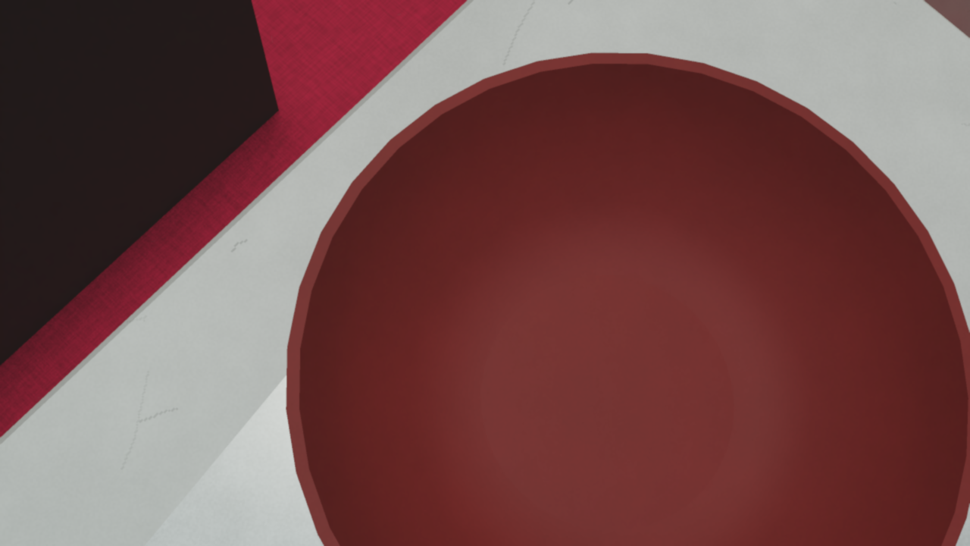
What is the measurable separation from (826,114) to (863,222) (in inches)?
2.25

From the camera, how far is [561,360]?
0.298 m

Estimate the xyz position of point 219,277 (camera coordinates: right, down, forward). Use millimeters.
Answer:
(-72, 1, 300)

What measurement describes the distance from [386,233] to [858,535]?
13.8 centimetres

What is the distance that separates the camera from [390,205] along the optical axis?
27.5 cm

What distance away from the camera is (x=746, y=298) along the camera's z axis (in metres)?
0.303

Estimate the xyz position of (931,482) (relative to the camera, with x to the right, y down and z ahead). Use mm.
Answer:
(107, 50, 264)

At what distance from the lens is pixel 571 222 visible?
0.997ft

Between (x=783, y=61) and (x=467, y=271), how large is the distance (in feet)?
0.388

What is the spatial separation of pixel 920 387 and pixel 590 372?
0.083 metres

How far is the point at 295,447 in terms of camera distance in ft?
0.810

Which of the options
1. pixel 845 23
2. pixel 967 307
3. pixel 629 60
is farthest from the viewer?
pixel 845 23

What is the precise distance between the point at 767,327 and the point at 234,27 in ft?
2.317

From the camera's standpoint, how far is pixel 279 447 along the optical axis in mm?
290

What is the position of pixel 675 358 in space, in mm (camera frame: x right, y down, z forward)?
(52, 23, 300)

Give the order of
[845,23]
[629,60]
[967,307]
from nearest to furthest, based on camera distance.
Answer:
[629,60] → [967,307] → [845,23]

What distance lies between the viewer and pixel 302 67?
113.0 centimetres

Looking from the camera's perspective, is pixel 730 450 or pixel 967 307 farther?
pixel 967 307

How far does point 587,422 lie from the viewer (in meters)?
0.294

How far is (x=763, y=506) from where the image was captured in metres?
0.288

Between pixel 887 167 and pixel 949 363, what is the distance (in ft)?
0.256

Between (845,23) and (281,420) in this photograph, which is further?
(845,23)
